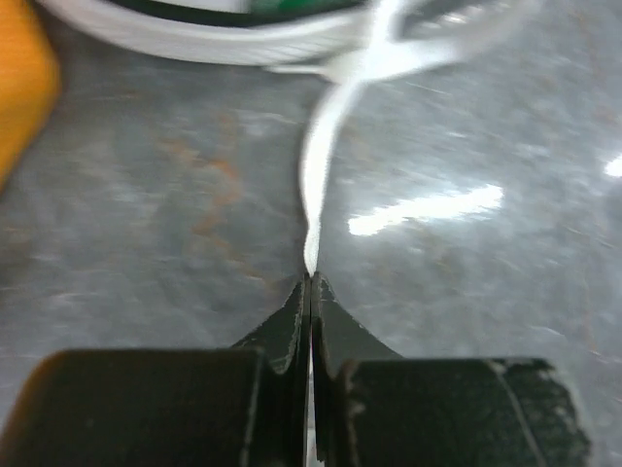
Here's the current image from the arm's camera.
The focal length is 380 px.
At what distance from the camera does the point at column 473, row 160 appear? In metres, please. Round it. Number only. -> 0.15
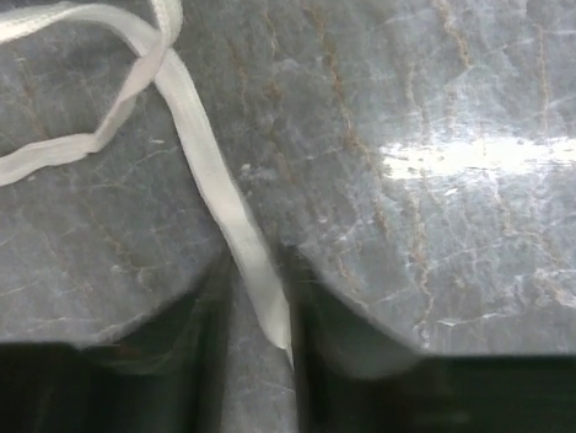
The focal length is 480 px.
At what distance from the camera does the point at column 4, row 96 appear? In metres, please. Round it. Number only. -> 0.14
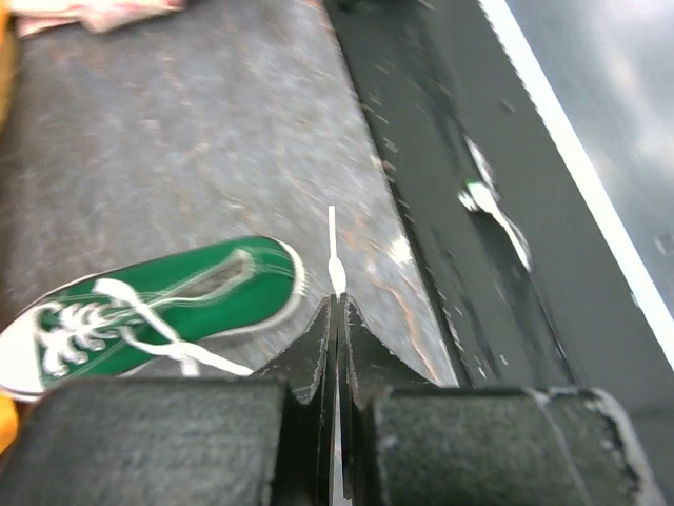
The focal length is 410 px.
At what distance from the camera does the point at column 288, row 32 appear? In metres, please. Round it. Number only. -> 0.36
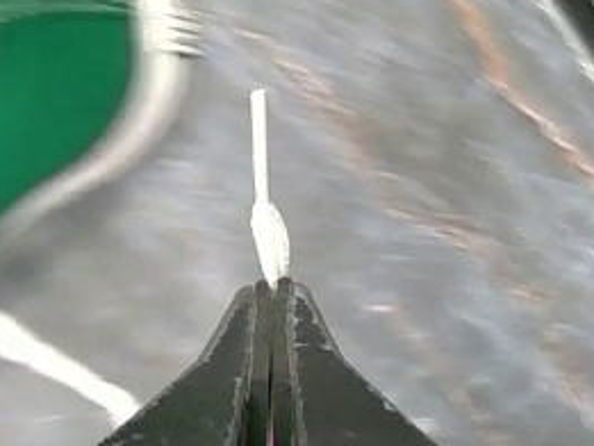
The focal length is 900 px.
At what distance from the camera does the point at column 237, row 349 appear? In metres, please. Round it. Number only. -> 0.11
